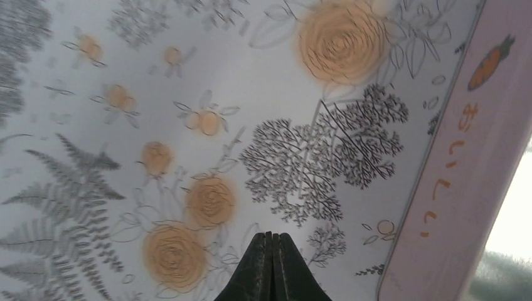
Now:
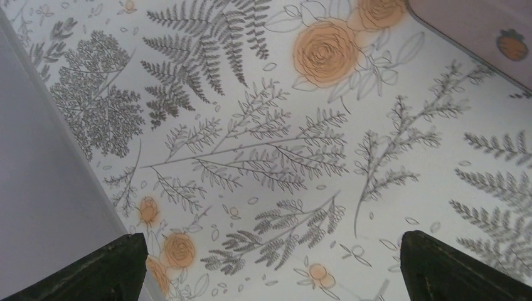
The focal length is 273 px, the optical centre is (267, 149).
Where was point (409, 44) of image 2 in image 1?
[248, 236]
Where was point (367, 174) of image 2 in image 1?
out of view
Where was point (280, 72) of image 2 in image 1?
[140, 283]
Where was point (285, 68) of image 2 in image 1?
[142, 278]
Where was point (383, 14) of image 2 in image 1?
[214, 210]
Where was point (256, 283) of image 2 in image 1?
out of view
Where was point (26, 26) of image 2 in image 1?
out of view
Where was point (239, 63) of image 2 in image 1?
[98, 278]
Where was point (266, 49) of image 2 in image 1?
[118, 261]
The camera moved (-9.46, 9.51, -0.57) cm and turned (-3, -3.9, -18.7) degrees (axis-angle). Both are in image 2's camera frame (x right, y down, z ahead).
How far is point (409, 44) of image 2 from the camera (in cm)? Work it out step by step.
Same point in image 1: (248, 236)
Lens distortion: small
With the camera's turn undone = (248, 236) rotated by (3, 3.9, 18.7) degrees = (242, 213)
Disparity in y = 213 - 44 = 169 px
Pixels from centre = 213 - 149 = 64 px
Depth = (focal length * move down - pixels from centre * move ahead) / disparity = (273 * 9.51 - 64 * (-0.57)) / 169 = (2596.23 - (-36.48)) / 169 = 2632.71 / 169 = 15.6 cm
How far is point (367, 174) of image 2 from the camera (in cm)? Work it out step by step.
Same point in image 1: out of view, so can't triangulate
Depth: about 16.3 cm
